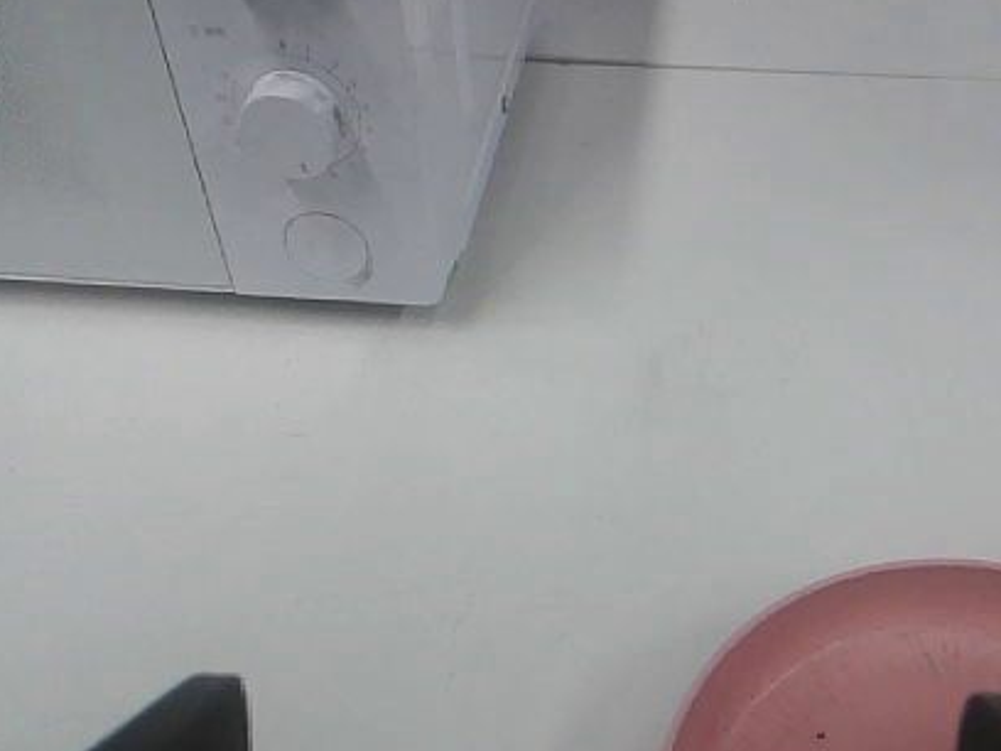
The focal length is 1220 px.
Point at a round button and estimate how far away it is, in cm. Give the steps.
Position in the image: (327, 244)
Endpoints: (285, 249), (369, 249)
Span in pixels = 369 - 285 = 84 px
Actual span ≈ 3.6 cm
Distance from the camera = focal length × actual span / span in pixels = 1220 × 3.6 / 84 = 52.3 cm
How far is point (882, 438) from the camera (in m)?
0.49
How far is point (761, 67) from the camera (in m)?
0.69
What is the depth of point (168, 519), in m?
0.46
